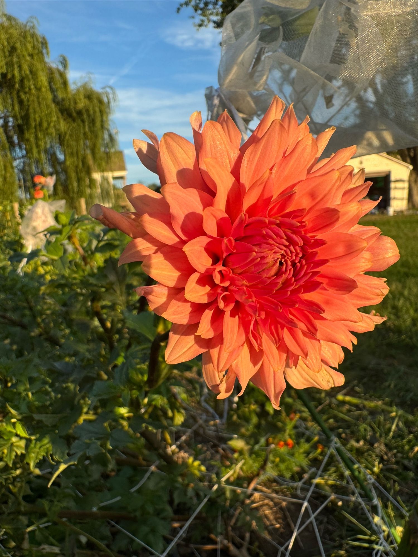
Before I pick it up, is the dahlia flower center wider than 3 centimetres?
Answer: Yes
